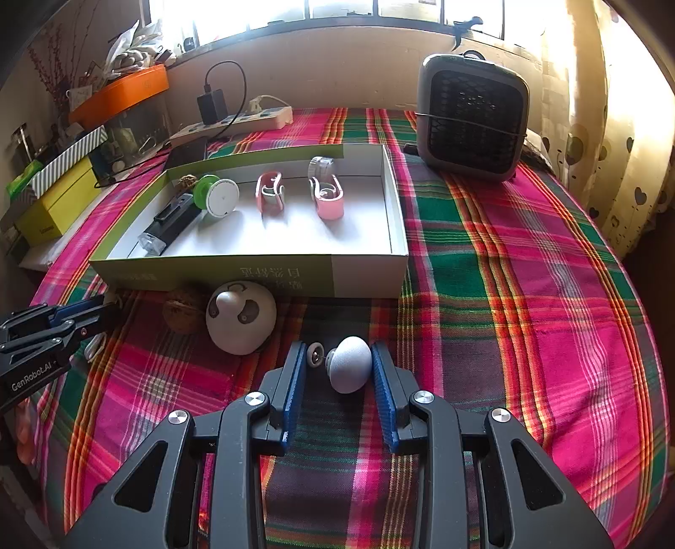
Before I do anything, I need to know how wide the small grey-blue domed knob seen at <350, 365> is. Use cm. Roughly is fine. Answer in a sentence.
I'd estimate 2 cm.
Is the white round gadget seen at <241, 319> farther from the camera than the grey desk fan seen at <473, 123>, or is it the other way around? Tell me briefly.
Probably the grey desk fan.
